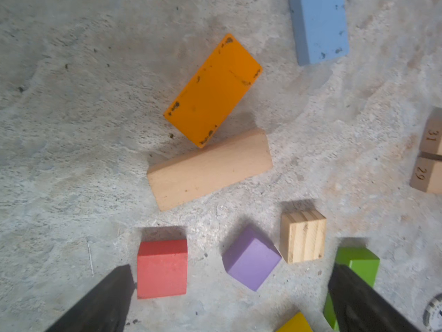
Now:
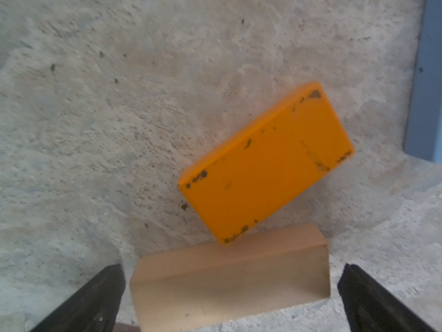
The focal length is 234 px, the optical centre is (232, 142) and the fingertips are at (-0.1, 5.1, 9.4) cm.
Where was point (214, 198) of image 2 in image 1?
[187, 118]
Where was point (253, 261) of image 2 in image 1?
[221, 151]
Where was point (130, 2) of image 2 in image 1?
[105, 13]
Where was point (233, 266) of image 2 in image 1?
[209, 157]
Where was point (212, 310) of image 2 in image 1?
[201, 186]
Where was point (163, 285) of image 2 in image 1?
[167, 172]
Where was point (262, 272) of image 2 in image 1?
[228, 157]
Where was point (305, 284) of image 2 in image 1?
[256, 158]
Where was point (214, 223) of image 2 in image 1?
[191, 134]
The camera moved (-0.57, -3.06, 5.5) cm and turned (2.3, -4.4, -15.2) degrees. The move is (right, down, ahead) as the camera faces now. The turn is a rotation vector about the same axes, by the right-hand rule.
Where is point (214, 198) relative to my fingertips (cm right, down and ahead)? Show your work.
In image 1: (187, 118)
Lens distortion: small
Corrected for the turn = (187, 118) rotated by (-2.3, 4.4, 15.2) degrees = (212, 119)
Shift in y = 119 − 198 = -79 px
Pixels from centre = 119 − 142 = -23 px
Depth = (focal length × move down − pixels from centre × move ahead) ÷ shift = (234 × (-3.06) − (-23) × 5.5) ÷ (-79) = (-716.04 − (-126.5)) ÷ (-79) = -589.54 ÷ (-79) = 7.5 cm
Right of the camera ≈ -0.6 cm
Down from the camera ≈ 1.6 cm
From the fingertips = (right, down, depth) − fingertips = (-0.6, 1.6, 7.5) − (-0.1, 5.1, 9.4) = (-0.5, -3.5, -1.9) cm
Between the fingers? no
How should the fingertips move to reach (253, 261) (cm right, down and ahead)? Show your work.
In image 1: (221, 151)
Lens distortion: small, but non-square pixels can throw off triangulation
Estimated depth ≈ 8.6 cm
Right of the camera ≈ 0.8 cm
Down from the camera ≈ 4.1 cm
From the fingertips = (right, down, depth) − fingertips = (0.8, 4.1, 8.6) − (-0.1, 5.1, 9.4) = (0.9, -1.0, -0.8) cm
Between the fingers? maybe
